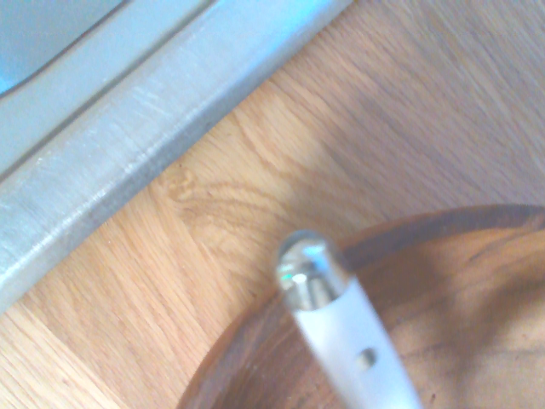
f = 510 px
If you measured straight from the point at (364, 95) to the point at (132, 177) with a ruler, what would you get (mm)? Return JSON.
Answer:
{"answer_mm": 79}
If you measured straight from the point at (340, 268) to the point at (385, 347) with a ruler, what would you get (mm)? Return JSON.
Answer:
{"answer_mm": 21}
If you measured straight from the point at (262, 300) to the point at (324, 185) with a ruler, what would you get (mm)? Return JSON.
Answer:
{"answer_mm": 64}
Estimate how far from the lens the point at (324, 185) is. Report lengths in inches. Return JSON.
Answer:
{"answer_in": 6.6}
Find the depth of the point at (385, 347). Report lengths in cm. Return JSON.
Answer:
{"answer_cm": 10.6}
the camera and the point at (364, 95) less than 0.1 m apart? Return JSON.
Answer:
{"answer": false}
